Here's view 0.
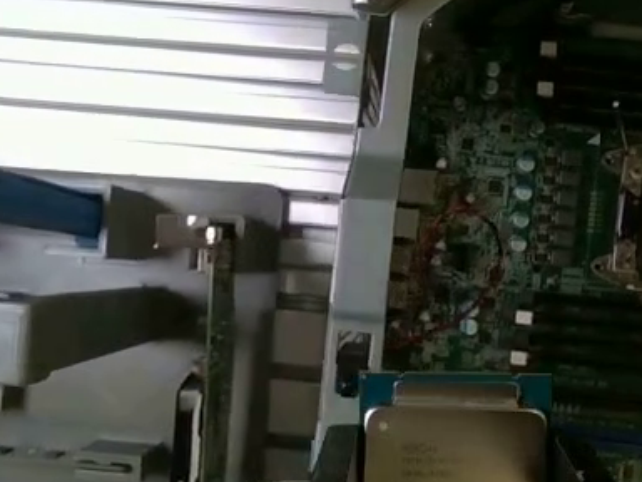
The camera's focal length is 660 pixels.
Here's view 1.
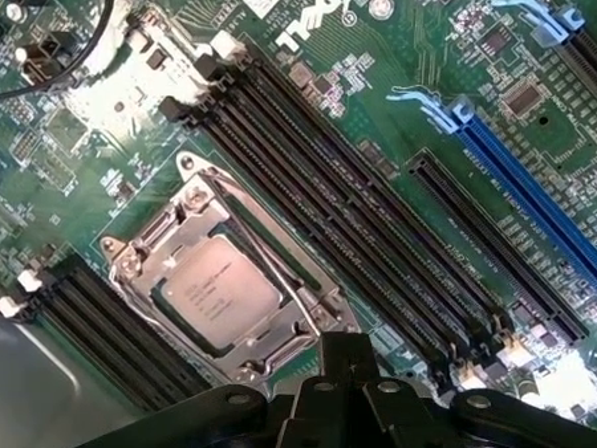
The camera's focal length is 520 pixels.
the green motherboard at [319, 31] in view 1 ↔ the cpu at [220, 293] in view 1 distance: 4.4 inches
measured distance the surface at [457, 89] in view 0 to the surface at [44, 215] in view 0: 8.3 inches
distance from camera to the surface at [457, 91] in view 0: 13.7 inches
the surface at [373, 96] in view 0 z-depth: 8.5 inches
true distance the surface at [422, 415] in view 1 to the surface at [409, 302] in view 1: 4.3 inches
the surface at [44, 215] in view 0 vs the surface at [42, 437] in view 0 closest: The surface at [44, 215] in view 0
